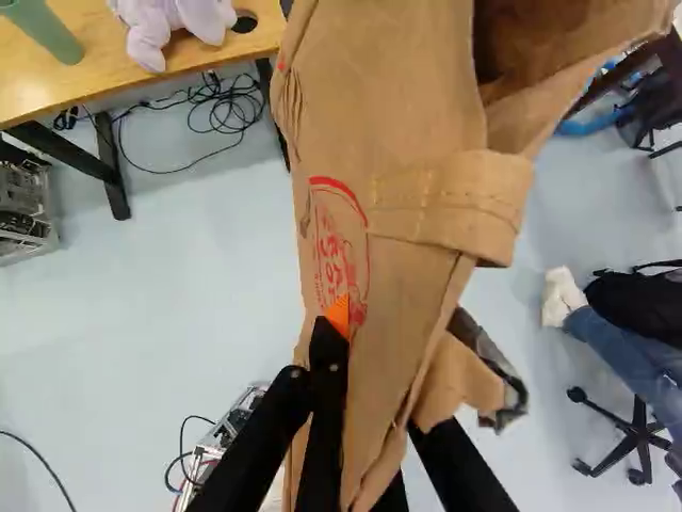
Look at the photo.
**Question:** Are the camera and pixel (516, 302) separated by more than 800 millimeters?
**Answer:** Yep

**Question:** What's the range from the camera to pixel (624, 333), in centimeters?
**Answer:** Around 108.5 centimeters

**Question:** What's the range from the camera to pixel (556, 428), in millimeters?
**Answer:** Around 1319 millimeters

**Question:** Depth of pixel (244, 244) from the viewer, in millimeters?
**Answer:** Around 1312 millimeters

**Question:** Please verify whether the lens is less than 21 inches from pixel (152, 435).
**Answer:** Nope

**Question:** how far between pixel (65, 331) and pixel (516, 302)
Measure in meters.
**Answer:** Around 2.293 meters

